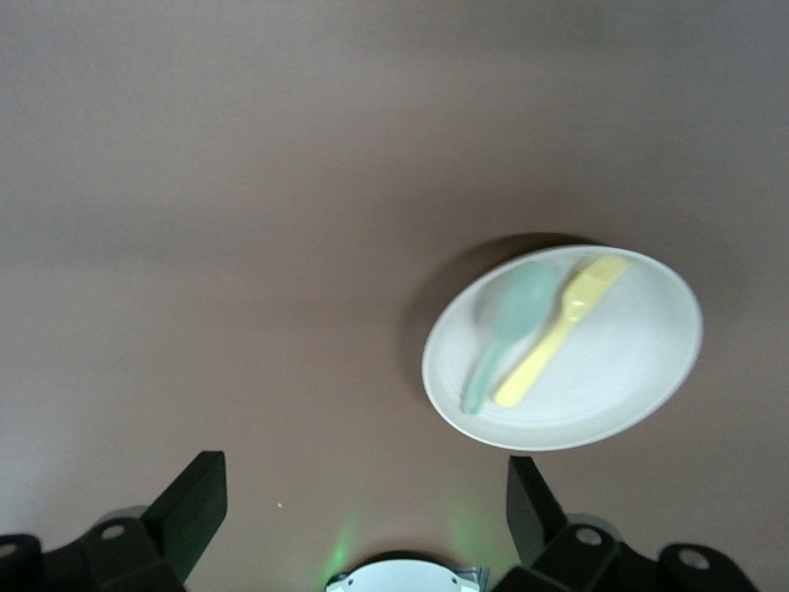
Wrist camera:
**Question:** Say someone nudges the spoon seen at (524,302) straight away from the middle of the picture. Would it slide right or left?
**Answer:** right

**Question:** The spoon seen at (524,302) should sit in the middle of the final image. Trimming is not allowed, only adding canvas: which side, right or left?
**Answer:** right

**Question:** Suppose the photo fades out column by column, beginning on the right. Is the plate seen at (625,358) gone before the middle of the picture?
**Answer:** yes

**Question:** Which vertical rule-of-thirds line is the plate seen at (625,358) nearer to: right or left?
**Answer:** right

